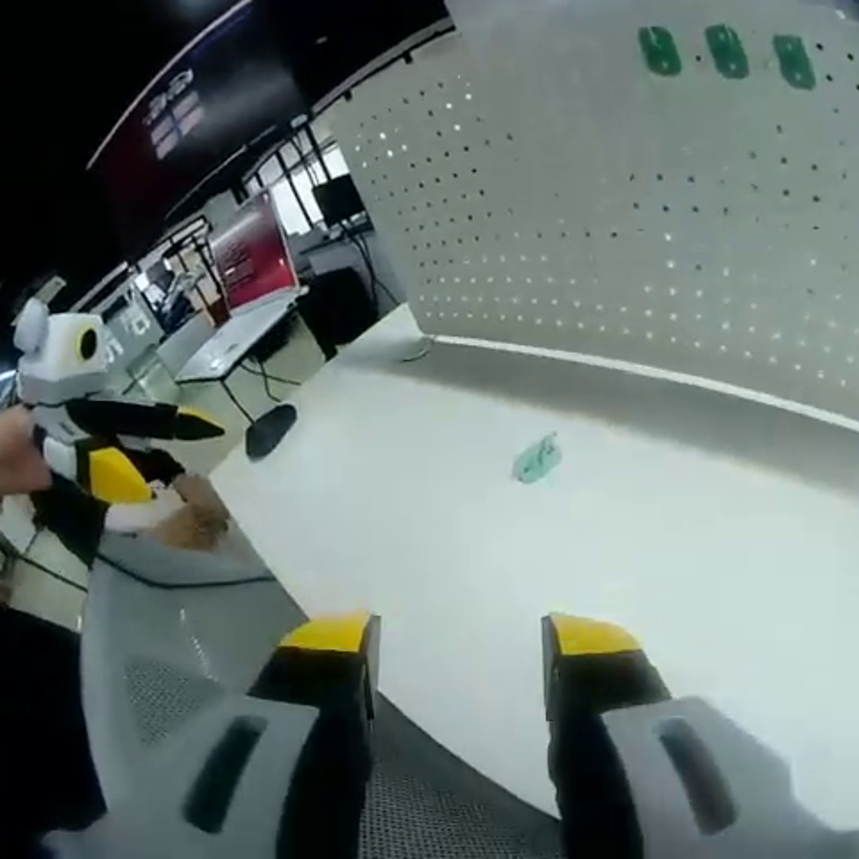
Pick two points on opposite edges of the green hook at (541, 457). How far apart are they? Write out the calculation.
True size ≈ 5.0 cm
Edge pixels: (513, 477), (559, 446)
Size in the image = √((559 - 513)² + (477 - 446)²) = 55 px
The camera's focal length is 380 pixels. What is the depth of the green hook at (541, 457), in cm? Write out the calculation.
Depth = focal length × true size / size in the image = 380 × 5.0 / 55 = 34.5 cm
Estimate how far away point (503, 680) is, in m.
0.205
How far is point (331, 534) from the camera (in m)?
0.346
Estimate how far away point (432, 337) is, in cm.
57.0
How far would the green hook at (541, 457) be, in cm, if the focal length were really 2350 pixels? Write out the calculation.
Depth = focal length × true size / size in the image = 2350 × 5.0 / 55 = 213.6 cm
